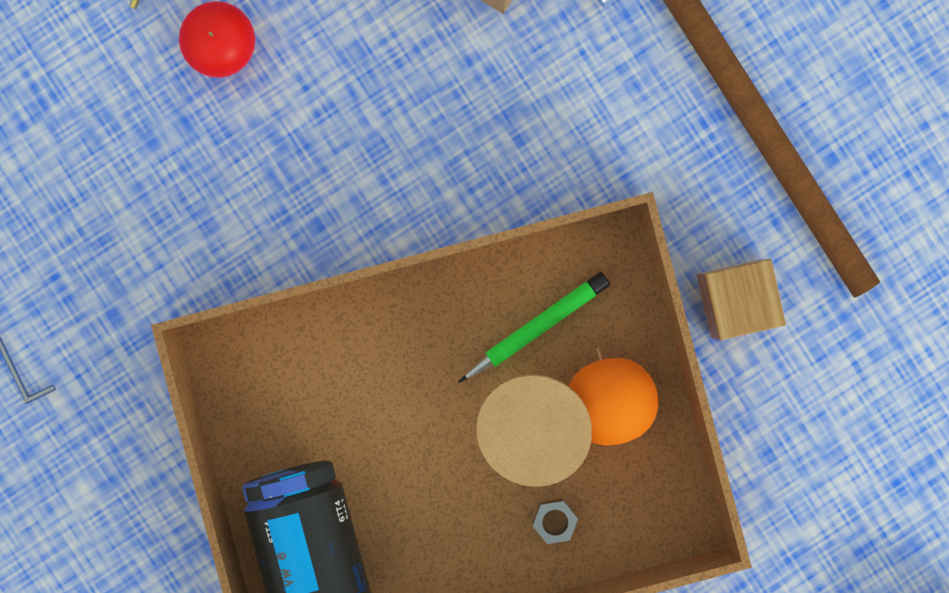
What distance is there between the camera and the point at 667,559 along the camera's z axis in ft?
4.76

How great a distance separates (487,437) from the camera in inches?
54.91

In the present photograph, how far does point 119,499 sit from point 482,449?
11.95 inches

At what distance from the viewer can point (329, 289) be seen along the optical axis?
1.45 m

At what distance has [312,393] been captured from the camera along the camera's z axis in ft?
4.76

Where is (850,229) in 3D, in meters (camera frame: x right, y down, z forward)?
(0.305, -0.054, 1.451)

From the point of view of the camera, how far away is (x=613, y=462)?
1451 millimetres

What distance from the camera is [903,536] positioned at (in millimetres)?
1455

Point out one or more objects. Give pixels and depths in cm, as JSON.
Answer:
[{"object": "coaster", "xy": [534, 430], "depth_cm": 138.8}, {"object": "nut", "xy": [563, 533], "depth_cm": 143.5}]

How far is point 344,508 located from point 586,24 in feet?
1.43

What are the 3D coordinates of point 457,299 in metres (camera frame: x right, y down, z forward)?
(-0.014, 0.003, 1.449)

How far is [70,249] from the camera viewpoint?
4.760 feet

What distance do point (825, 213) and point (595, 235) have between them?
0.18 metres

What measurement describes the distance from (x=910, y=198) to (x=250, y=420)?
1.853 ft

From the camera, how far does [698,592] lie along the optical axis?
1456mm
